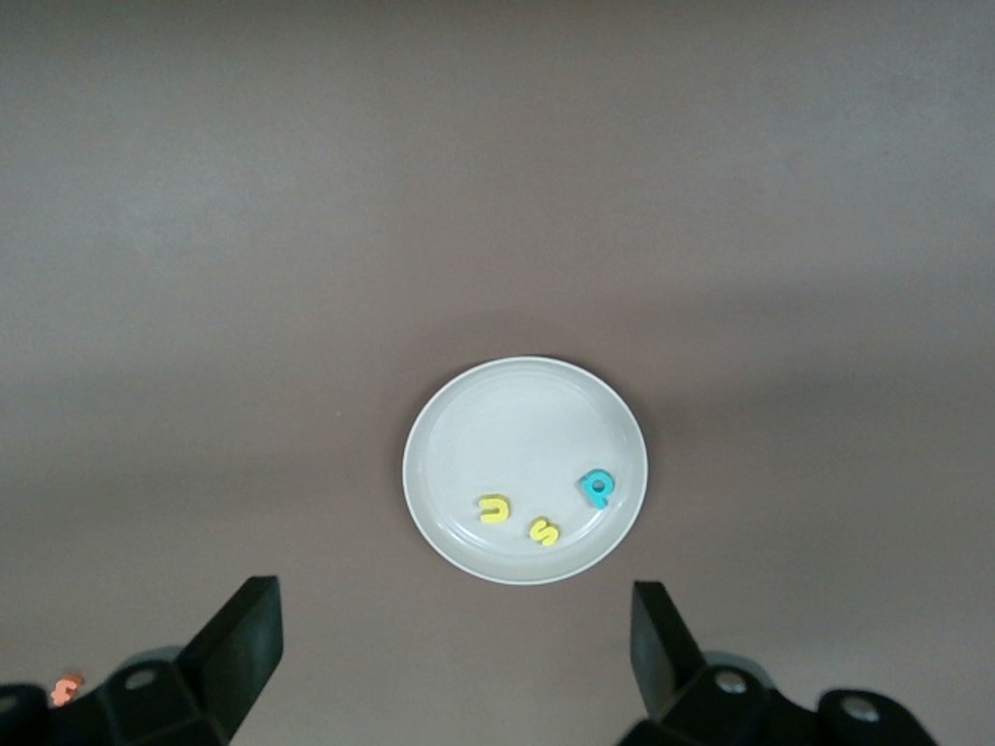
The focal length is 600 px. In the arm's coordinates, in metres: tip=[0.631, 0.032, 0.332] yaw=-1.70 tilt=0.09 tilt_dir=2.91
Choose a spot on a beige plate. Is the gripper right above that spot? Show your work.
Beige plate: at (515, 420)
Going straight down, the gripper lands at: (486, 370)
Gap right in the image ≈ 0.022 m
Gap up in the image ≈ -0.045 m
Image right, in the arm's axes = (cos(yaw), sin(yaw)) = (cos(-1.70), sin(-1.70)) = (-0.129, -0.992)
Image up, in the arm's axes = (-sin(yaw), cos(yaw)) = (0.992, -0.129)
Move = gap right * image right + gap up * image up = 0.022 * (-0.129, -0.992) + (-0.045) * (0.992, -0.129) = (-0.047, -0.016) m
Target = tip + move = (0.631, 0.032) + (-0.047, -0.016) = (0.584, 0.016) m
Length of the move = sqrt((-0.047)^2 + (-0.016)^2) = 0.050 m
Lined up (within 0.02 m)? 0.050 >= 0.02, so no
